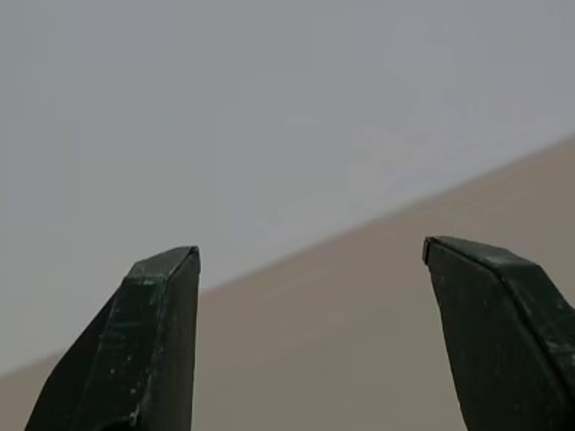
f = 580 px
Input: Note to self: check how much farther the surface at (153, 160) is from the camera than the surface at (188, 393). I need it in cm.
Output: 53
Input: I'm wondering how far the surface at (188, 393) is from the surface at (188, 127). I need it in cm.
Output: 55
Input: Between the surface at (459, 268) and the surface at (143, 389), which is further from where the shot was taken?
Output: surface at (459, 268)
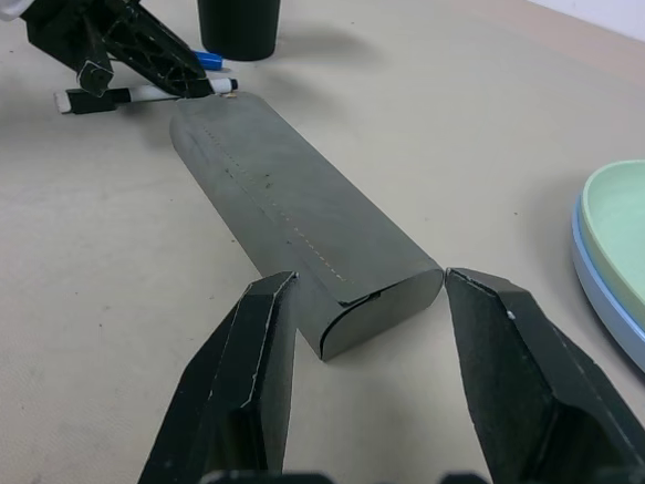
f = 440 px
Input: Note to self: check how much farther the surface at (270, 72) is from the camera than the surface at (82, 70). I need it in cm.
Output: 12
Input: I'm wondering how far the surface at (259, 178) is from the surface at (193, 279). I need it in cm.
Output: 5
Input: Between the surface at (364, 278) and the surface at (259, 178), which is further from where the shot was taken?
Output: surface at (259, 178)
